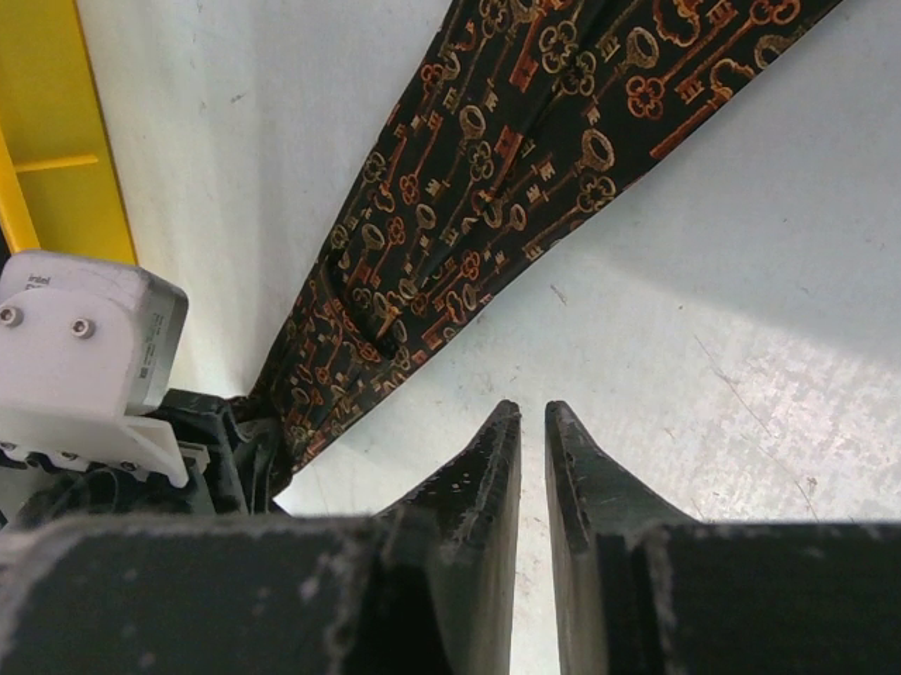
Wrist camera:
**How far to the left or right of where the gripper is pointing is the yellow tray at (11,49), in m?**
Left by 0.253 m

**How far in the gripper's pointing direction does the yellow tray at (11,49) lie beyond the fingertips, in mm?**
214 mm

